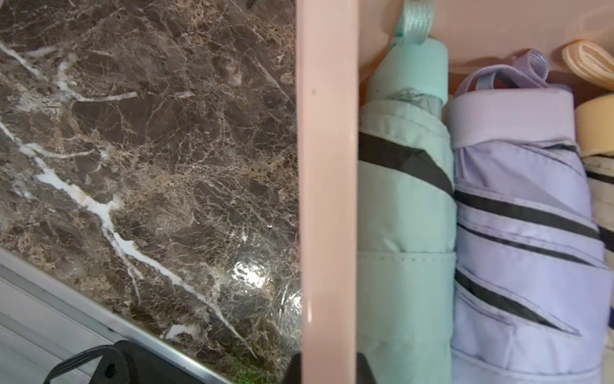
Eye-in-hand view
Query: Estimate how far from the lens the point at (x=256, y=359) is. (Unit: mm) Tell me briefly.
Result: It's about 217 mm away.
Query: I'd like the distance from the camera to the point at (x=236, y=244). (Unit: mm) Tell me briefly.
Result: 215 mm, roughly.
Query: Which one is closer up, the point at (x=599, y=51) or the point at (x=188, y=195)? Tell me briefly.
Result: Looks like the point at (x=599, y=51).
Query: whether the point at (x=505, y=183) is farther from the viewer than the point at (x=53, y=12)
Yes or no?
Result: No.
Query: What's the depth to the point at (x=198, y=132)? (Unit: mm) Tell me briefly.
Result: That's 215 mm.
Query: What's the distance between the point at (x=505, y=183) and the point at (x=198, y=132)? (Unit: mm) Tell me briefly.
Result: They're about 189 mm apart.
